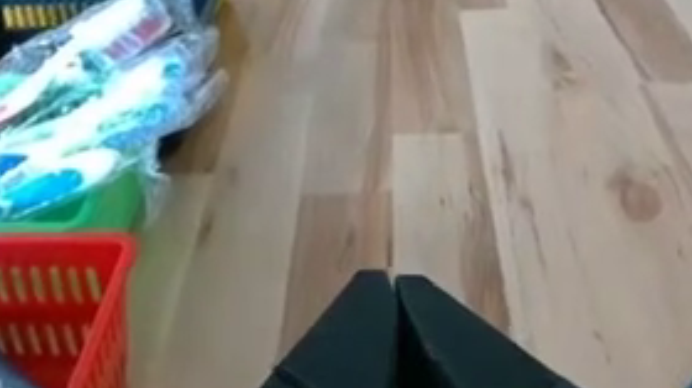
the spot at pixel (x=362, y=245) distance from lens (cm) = 35
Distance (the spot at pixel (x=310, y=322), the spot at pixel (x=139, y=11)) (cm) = 14
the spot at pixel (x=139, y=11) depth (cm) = 32
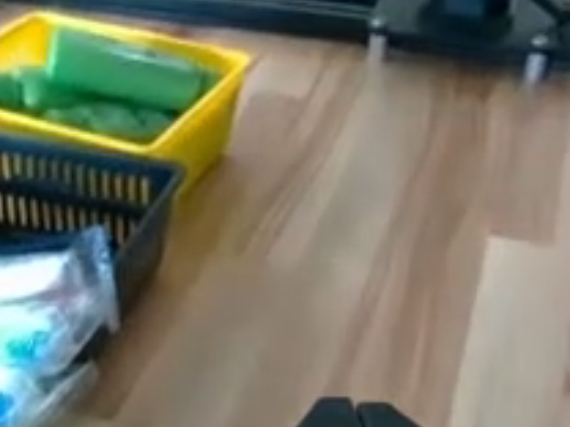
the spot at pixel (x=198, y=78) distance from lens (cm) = 49
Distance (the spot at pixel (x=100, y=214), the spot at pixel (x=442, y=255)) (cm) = 17
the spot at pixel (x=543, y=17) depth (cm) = 63
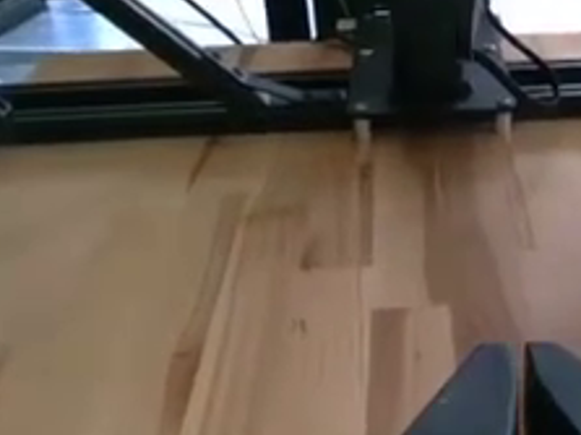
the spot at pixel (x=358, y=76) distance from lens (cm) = 67
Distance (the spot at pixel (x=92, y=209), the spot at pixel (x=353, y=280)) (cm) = 20
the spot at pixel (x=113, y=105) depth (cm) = 69
